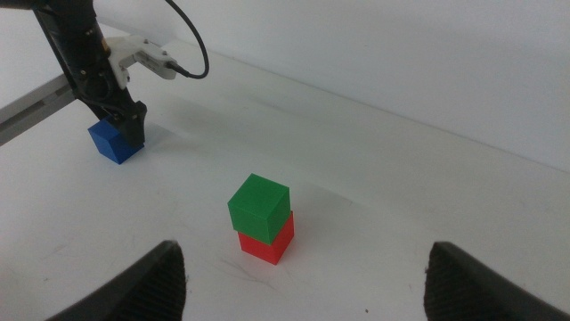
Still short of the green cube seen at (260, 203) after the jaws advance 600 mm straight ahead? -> Nope.
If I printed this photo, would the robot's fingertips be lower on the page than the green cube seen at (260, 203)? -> Yep.
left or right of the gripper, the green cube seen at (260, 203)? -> Left.
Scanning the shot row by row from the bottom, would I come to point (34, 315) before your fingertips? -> Yep.
